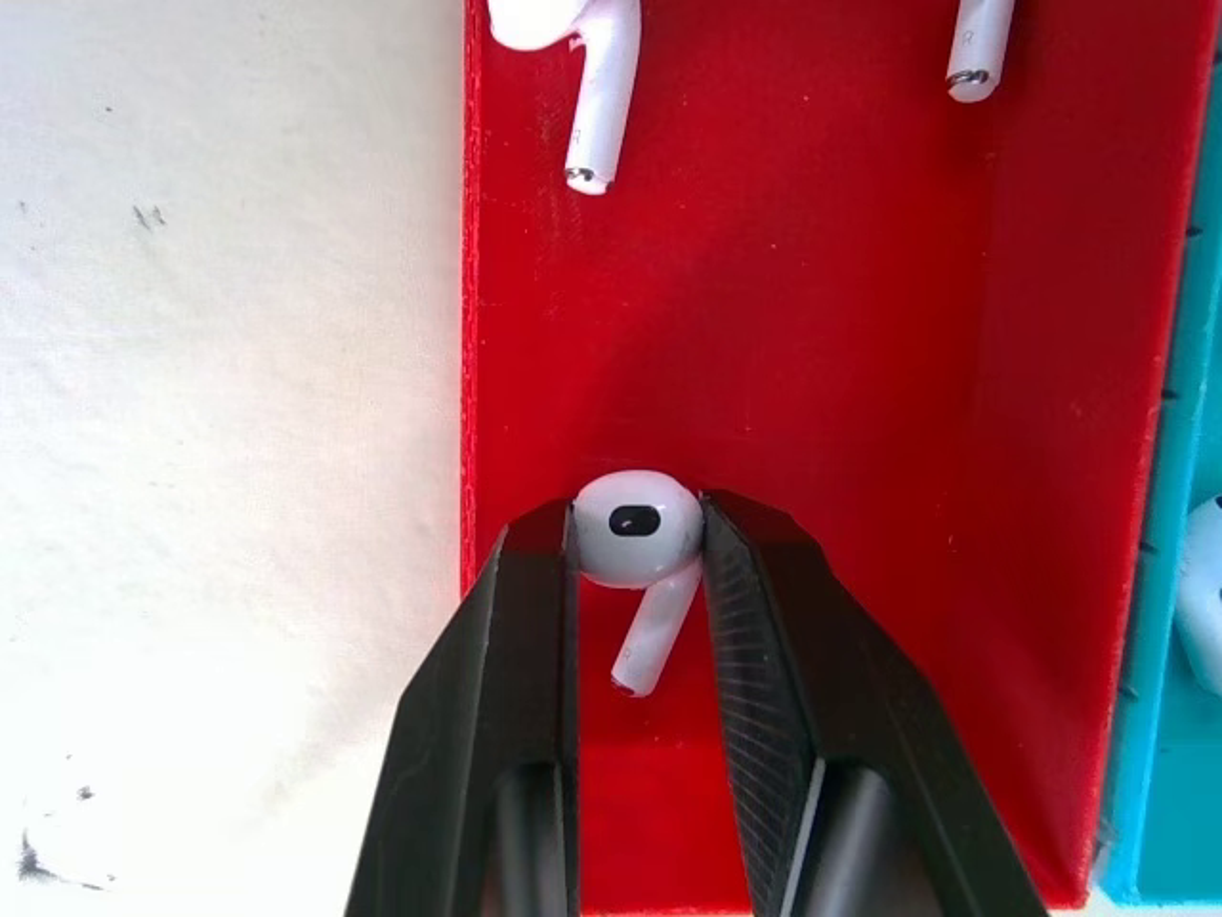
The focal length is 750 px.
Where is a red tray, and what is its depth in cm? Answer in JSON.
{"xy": [802, 383], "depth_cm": 11.2}
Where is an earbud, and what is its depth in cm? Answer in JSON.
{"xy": [634, 535], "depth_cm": 9.4}
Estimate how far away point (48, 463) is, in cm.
11.2
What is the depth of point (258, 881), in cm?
12.4
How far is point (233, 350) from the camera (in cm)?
11.1
